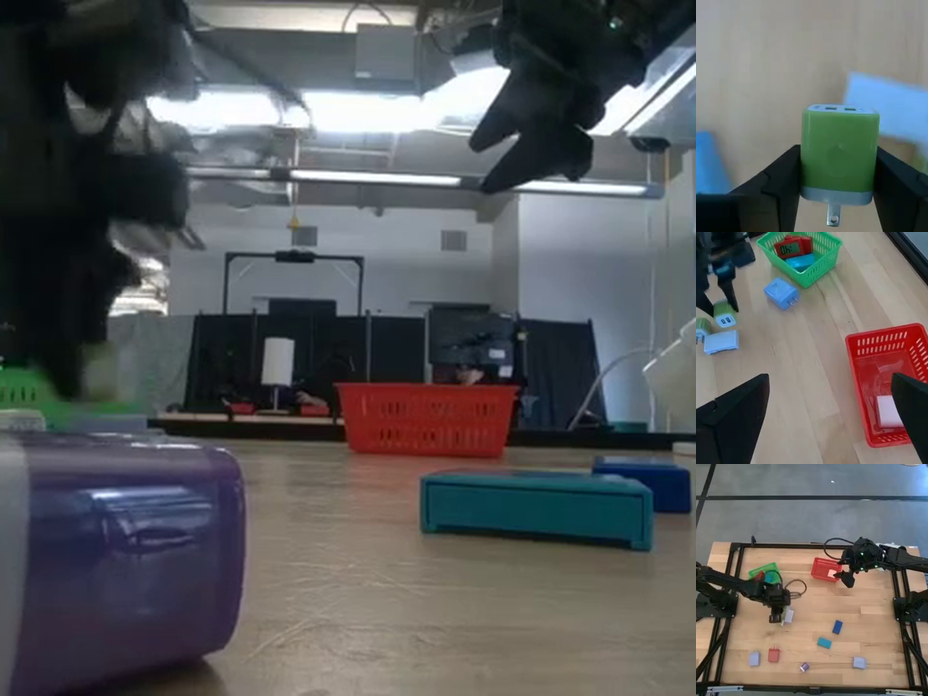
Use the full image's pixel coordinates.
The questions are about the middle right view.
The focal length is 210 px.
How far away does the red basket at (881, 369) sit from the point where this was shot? 335mm.
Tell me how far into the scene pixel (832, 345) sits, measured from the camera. 370mm.
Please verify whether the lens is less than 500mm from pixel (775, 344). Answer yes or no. Yes.
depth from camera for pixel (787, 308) 421mm.
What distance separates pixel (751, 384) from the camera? 91mm.
